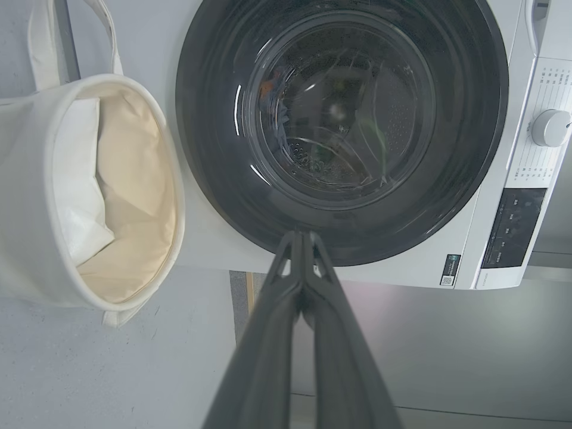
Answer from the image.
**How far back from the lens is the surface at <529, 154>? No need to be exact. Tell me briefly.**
Around 0.40 m.

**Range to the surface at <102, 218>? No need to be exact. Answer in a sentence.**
It's 0.54 m away.

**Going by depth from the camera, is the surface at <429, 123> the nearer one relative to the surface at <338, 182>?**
yep

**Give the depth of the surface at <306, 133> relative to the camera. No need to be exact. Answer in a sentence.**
The surface at <306, 133> sits about 0.50 m away.

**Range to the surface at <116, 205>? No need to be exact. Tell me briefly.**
Close to 0.55 m.

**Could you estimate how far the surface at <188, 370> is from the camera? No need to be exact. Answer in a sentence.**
It's 1.10 m away.

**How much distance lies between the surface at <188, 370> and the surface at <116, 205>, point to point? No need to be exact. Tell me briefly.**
About 0.80 m.

